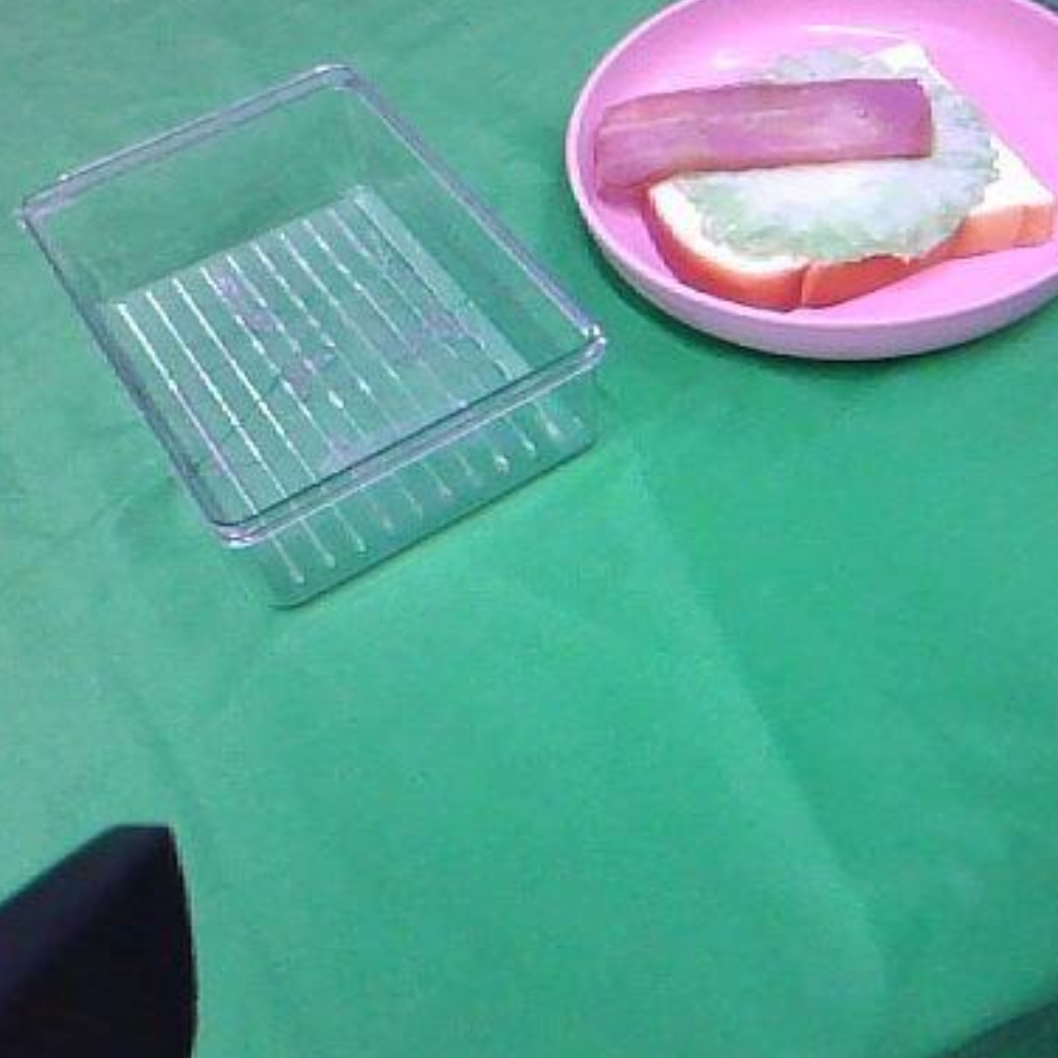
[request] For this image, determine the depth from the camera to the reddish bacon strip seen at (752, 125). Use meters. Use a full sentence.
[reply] The camera is separated from the reddish bacon strip seen at (752, 125) by 0.518 meters.
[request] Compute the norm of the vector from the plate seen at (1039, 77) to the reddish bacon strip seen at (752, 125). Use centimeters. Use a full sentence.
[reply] The 3D distance between the plate seen at (1039, 77) and the reddish bacon strip seen at (752, 125) comes to 12.2 centimeters.
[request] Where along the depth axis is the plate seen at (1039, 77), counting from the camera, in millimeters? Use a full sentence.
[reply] The distance from the camera to the plate seen at (1039, 77) is 548 millimeters.
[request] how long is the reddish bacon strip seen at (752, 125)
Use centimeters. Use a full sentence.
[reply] The object referred to as the reddish bacon strip seen at (752, 125) is roughly 12.6 centimeters long.
